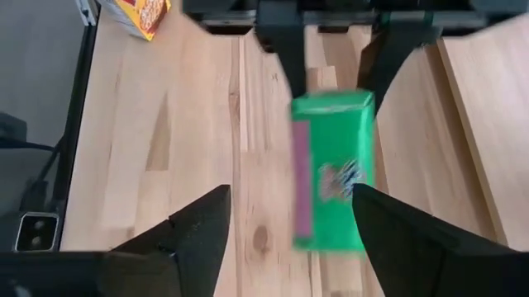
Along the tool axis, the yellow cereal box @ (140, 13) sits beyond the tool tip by 32 centimetres.
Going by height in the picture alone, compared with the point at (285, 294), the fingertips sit higher.
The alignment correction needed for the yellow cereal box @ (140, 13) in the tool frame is 19 centimetres left and 10 centimetres up.
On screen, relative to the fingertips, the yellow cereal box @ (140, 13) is higher.
